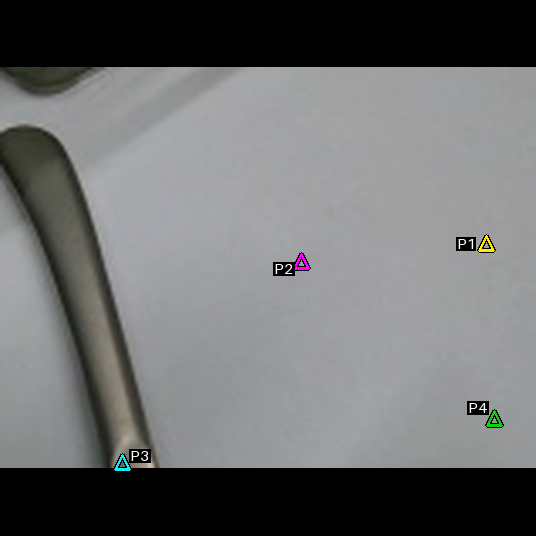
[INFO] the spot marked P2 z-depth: 19.1 centimetres
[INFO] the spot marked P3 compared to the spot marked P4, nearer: The spot marked P3
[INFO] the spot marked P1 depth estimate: 20.5 centimetres
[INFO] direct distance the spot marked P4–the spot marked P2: 6.0 centimetres
